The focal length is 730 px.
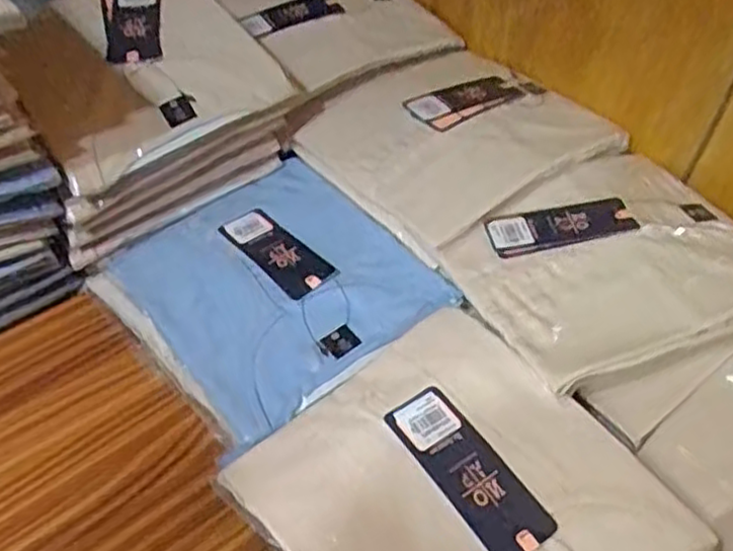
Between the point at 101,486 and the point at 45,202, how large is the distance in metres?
0.23

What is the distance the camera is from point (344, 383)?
1.717 feet

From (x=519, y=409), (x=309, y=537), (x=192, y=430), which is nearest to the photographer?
(x=309, y=537)

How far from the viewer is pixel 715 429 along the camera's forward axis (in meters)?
0.51

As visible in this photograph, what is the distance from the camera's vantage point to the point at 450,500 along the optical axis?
447mm

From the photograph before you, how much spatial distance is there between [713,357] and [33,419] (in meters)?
0.53

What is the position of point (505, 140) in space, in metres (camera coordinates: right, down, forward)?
(0.127, -0.123, 0.664)

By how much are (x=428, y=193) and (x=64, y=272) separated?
324 millimetres

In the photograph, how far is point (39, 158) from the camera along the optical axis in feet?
1.83

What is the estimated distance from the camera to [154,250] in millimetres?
648

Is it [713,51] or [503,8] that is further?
[503,8]

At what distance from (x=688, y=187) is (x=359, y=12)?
1.286ft

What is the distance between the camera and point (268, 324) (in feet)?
1.89

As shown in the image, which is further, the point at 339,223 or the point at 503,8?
the point at 503,8

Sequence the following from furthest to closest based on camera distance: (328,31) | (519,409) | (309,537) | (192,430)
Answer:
(328,31) → (192,430) → (519,409) → (309,537)

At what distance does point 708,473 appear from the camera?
0.49 m

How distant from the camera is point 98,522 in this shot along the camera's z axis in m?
0.54

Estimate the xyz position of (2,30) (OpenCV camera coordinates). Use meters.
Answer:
(-0.235, -0.158, 0.470)

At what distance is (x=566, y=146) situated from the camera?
65.8 cm

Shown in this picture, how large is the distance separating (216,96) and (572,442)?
40.9 centimetres

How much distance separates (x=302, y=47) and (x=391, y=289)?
31.5 centimetres

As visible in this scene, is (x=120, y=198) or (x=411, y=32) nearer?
(x=120, y=198)

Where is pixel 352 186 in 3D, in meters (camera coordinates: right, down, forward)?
(-0.012, -0.078, 0.643)
